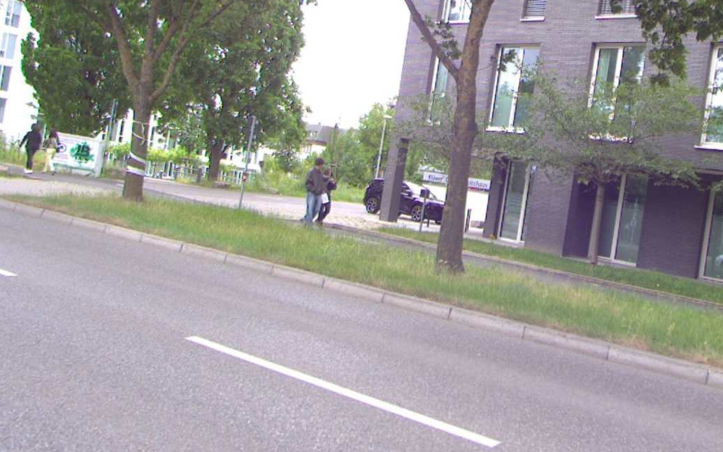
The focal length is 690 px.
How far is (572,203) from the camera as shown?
19547 mm

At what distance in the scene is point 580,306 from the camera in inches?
327

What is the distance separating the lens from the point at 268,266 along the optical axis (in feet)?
33.2

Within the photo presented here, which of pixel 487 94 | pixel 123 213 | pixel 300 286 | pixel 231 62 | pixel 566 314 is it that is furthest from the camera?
pixel 231 62

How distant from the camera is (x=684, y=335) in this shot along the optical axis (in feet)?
23.8

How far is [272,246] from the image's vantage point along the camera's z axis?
1111cm

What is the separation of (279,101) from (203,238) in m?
23.4

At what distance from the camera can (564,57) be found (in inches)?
780

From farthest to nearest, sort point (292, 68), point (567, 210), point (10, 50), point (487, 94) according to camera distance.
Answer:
point (10, 50) > point (292, 68) > point (487, 94) > point (567, 210)

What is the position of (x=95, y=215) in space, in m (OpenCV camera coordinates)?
(-4.73, -0.21, 13.60)

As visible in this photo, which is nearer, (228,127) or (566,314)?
(566,314)

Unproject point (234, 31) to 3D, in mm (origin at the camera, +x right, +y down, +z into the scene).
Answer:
(-3153, -4756, 18164)

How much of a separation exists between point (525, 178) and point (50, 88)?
65.6 ft

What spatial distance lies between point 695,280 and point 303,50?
25.9 m

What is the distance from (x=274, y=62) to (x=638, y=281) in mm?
23622

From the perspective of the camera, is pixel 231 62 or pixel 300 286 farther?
pixel 231 62

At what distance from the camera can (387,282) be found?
9.20 m

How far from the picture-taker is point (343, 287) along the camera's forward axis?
9.15 meters

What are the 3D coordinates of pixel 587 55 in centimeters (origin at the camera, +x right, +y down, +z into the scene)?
(659, -482, 1932)

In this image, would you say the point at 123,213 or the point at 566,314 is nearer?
the point at 566,314

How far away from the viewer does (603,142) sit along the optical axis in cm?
1520

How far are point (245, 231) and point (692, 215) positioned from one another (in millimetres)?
12134

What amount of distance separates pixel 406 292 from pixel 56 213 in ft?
26.5
